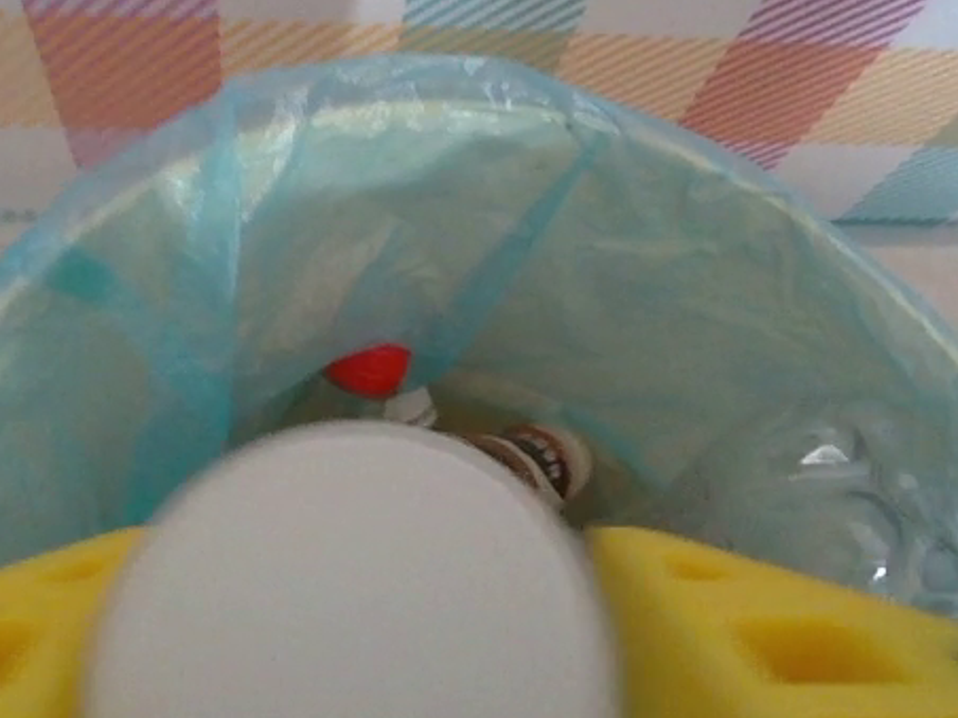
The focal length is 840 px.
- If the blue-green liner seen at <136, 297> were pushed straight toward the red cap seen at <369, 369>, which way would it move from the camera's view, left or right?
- Right
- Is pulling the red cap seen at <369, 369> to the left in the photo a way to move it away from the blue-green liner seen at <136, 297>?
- No
